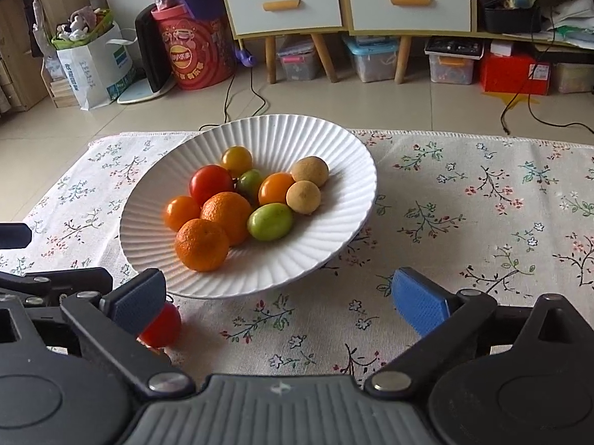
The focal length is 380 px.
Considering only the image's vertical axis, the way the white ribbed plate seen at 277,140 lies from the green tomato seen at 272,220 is up.
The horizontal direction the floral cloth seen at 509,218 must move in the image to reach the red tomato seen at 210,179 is left.
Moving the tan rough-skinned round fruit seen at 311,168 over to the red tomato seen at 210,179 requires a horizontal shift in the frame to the left.
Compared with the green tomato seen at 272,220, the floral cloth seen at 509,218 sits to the right in the photo.
